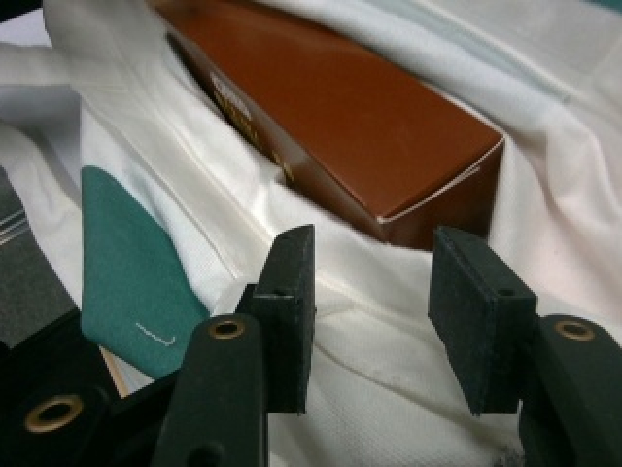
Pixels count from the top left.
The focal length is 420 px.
> Compared with the brown box at <345, 117>, is the spot at <459, 170> farther from the camera? Return a boolean.
false
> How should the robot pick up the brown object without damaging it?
Grip it gently across its narrower sides so the cardboard isn't crushed, and avoid pinching the cloth around it.
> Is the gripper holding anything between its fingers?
No, its fingers are open and nothing is gripped between them.
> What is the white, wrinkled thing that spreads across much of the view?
It is a piece of white fabric, possibly a cloth bag.
